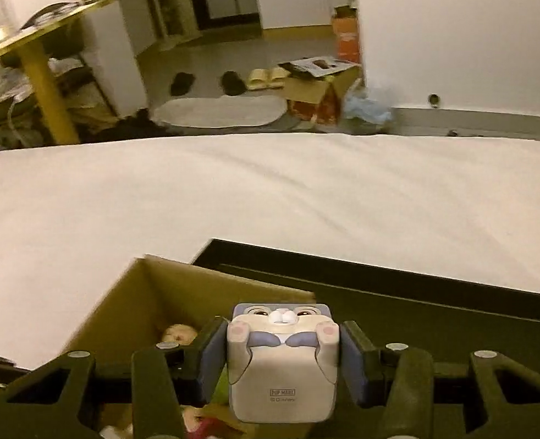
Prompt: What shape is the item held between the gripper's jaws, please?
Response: It is roughly square with rounded corners.

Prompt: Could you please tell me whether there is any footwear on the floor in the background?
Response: Yes, there is.

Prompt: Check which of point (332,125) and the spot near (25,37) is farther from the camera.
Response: Point (332,125)

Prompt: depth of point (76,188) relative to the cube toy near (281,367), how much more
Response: 53.3 cm

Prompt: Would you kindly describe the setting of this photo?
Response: It is an indoor room, with a pale covered surface in front and a floor with household items behind it.

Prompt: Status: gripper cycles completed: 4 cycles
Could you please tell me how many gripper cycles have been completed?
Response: The gripper has completed 4 cycles.

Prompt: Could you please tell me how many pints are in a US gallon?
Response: Eight pints.

